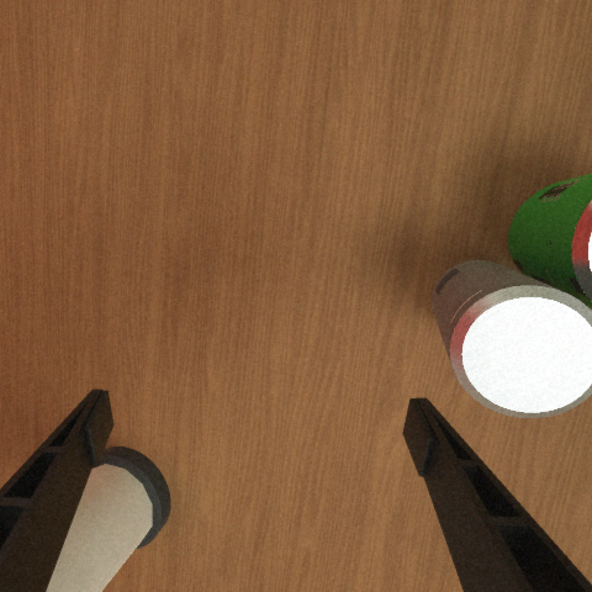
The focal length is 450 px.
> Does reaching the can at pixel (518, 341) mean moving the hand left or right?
Right
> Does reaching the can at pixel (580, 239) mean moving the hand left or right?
Right
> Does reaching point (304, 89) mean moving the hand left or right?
Right
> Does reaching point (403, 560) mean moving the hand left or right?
Right
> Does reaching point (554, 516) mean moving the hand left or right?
Right
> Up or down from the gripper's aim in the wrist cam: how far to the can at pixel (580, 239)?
1.9 centimetres up
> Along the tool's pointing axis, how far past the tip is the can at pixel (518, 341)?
6.2 centimetres
